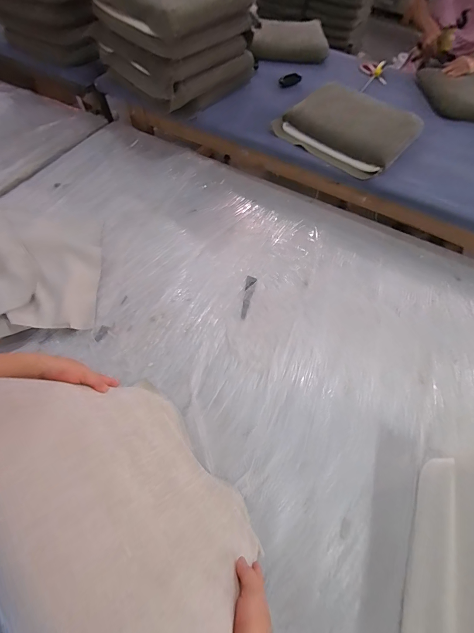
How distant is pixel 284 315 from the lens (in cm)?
86.1

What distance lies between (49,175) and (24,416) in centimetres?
109.2

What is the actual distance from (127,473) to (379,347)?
713mm

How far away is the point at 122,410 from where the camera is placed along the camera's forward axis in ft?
1.787

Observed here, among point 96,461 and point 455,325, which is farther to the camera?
point 455,325

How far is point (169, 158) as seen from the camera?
1.195 metres

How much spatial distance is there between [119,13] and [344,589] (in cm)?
172.6

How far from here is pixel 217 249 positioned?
0.982 meters

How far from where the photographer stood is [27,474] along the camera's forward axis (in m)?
0.304

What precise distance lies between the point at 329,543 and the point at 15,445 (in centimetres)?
62.2

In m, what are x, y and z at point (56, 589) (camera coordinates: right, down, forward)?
(-0.159, 0.240, 0.255)

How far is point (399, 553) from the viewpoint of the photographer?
0.604m

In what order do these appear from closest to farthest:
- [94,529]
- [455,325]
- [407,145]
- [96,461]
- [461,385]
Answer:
[94,529], [96,461], [461,385], [455,325], [407,145]

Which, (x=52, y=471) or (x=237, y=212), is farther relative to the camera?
(x=237, y=212)

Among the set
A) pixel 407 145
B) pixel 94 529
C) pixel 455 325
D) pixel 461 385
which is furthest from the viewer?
pixel 407 145

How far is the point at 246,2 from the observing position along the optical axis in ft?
3.154

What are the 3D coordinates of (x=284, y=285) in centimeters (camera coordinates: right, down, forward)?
(15.0, -9.6, 91.6)

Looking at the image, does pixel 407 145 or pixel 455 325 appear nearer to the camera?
pixel 455 325

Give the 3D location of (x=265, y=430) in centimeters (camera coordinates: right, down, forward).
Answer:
(6.9, 28.1, 71.2)

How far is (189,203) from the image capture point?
1.087 meters

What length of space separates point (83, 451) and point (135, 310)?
526mm

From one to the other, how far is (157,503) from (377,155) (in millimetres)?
1208

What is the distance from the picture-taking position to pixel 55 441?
14.00 inches
